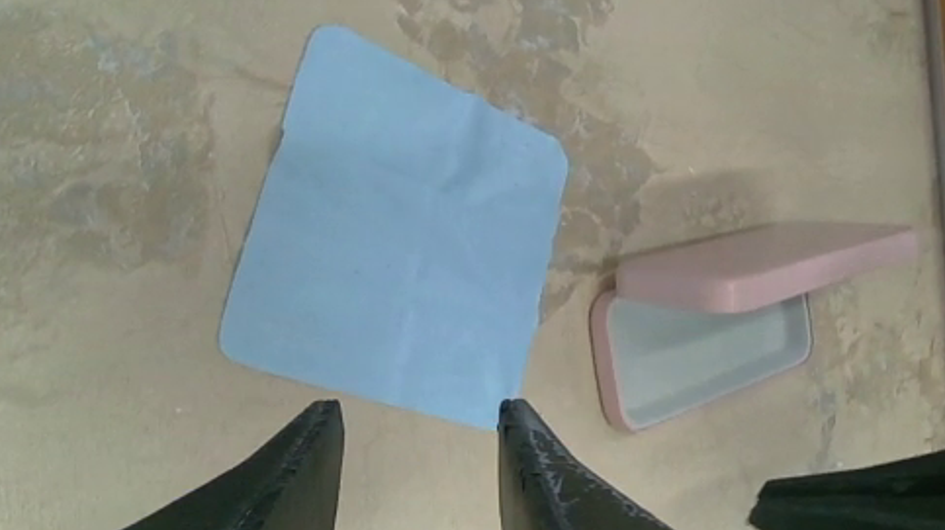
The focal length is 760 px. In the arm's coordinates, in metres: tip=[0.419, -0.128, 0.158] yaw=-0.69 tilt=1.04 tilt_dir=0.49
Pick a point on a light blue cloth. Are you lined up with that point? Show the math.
Light blue cloth: at (388, 286)
Spot straight below the gripper: (213, 390)
Error right in the picture ≈ 0.068 m
Error up in the picture ≈ 0.040 m
Picture right, in the arm's axes = (cos(yaw), sin(yaw)) = (cos(-0.69), sin(-0.69)) = (0.771, -0.637)
Picture up, in the arm's axes = (-sin(yaw), cos(yaw)) = (0.637, 0.771)
Move = error right · picture right + error up · picture up = 0.068 · (0.771, -0.637) + 0.040 · (0.637, 0.771) = (0.078, -0.012) m
Target = tip + move = (0.419, -0.128) + (0.078, -0.012) = (0.497, -0.140) m
Length of the move = √(0.078² + (-0.012)²) = 0.079 m
Lined up (within 0.02 m)? 0.079 ≥ 0.02, so no
